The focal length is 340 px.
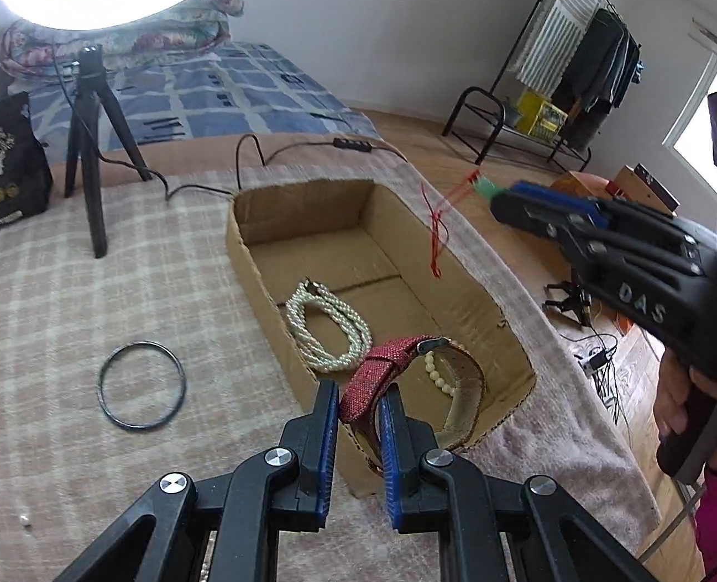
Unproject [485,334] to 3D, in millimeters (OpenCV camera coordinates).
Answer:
(113, 38, 289)

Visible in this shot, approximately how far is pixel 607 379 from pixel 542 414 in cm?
89.2

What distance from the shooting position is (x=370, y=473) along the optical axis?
16.4 centimetres

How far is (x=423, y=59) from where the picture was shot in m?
1.567

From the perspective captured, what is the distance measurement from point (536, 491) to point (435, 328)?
0.264 metres

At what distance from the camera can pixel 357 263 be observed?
0.344 m

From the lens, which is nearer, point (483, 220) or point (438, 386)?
point (438, 386)

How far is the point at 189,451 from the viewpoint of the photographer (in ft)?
0.608

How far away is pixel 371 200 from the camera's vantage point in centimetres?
36.4

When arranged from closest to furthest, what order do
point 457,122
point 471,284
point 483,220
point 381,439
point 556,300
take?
point 381,439
point 471,284
point 556,300
point 483,220
point 457,122

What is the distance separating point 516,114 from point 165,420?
6.946 ft

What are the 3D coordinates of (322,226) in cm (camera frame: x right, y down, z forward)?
(-3.8, -6.9, 35.5)

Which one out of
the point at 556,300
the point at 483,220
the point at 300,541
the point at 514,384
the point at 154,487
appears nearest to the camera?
the point at 154,487

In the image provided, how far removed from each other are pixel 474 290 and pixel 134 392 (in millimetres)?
290

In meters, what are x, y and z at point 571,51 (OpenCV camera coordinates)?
(1.269, -1.454, 1.355)

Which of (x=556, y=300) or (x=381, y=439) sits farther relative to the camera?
(x=556, y=300)

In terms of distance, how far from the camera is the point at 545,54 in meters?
1.334

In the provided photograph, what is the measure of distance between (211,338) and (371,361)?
17.3 cm

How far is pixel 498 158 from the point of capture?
1.902 meters

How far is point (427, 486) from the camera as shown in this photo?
6.8cm

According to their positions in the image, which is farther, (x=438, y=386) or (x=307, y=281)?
(x=307, y=281)

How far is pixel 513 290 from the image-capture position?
1.308 ft

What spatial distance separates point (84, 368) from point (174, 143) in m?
0.350
